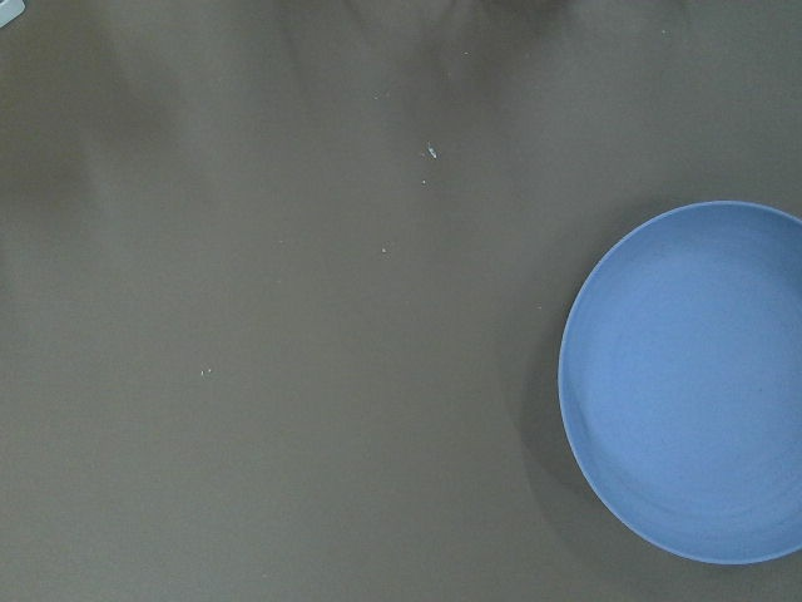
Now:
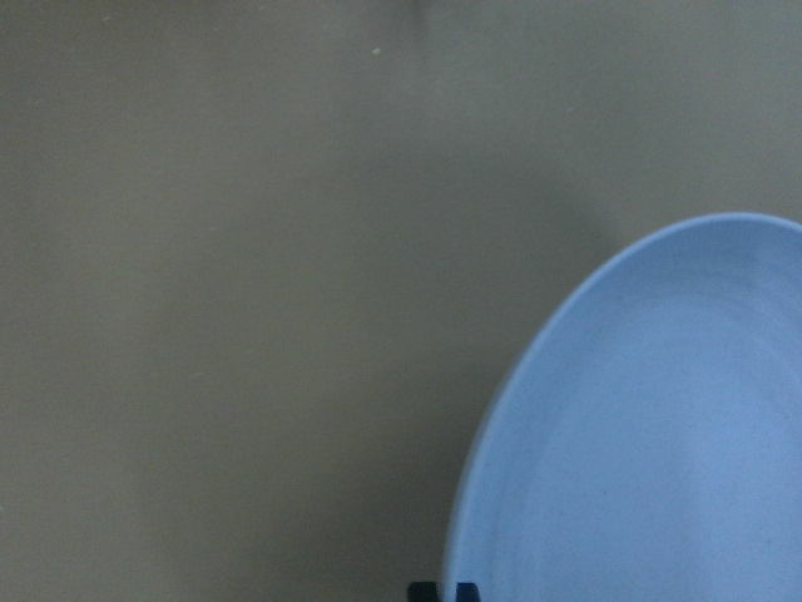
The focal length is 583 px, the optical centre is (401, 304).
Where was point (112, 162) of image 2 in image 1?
[549, 126]
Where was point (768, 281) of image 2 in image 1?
out of view
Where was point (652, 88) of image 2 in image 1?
out of view
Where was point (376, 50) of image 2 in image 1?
[667, 30]
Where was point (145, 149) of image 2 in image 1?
[563, 116]
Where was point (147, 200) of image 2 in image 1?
[569, 142]
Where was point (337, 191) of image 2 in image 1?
[663, 115]
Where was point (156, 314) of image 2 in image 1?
[586, 200]
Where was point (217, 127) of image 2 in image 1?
[594, 95]
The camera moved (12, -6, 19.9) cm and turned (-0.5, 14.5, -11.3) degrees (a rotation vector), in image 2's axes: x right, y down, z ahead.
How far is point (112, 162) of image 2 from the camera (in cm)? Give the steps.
Match in image 1: (549, 126)
Lens distortion: small
Corrected for the turn = (549, 126) rotated by (0.5, -14.5, 11.3) degrees = (431, 144)
Shift in x = 431 - 112 = 319 px
Pixels from centre = 431 - 401 = 30 px
Depth = (focal length * move right - pixels from centre * move ahead) / shift = (583 * 12 - 30 * 19.9) / 319 = (6996 - 597) / 319 = 6399 / 319 = 20.1 cm
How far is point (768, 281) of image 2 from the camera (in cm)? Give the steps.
Match in image 1: out of view, so can't triangulate
Estimated depth ≈ 20.9 cm
